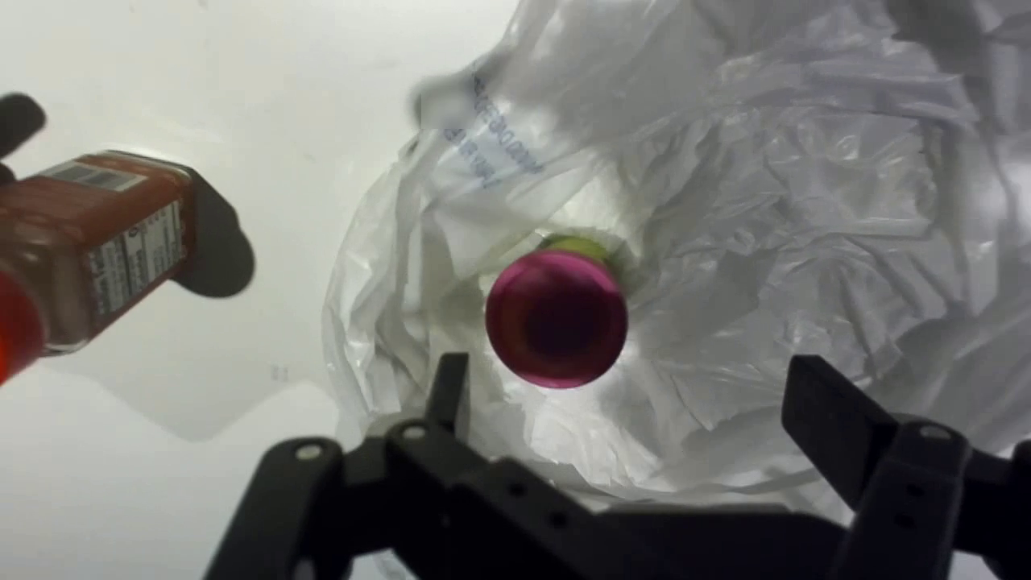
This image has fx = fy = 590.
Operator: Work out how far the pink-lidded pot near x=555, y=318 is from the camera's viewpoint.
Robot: 0.208 meters
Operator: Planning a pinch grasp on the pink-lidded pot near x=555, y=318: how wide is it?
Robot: 0.050 meters
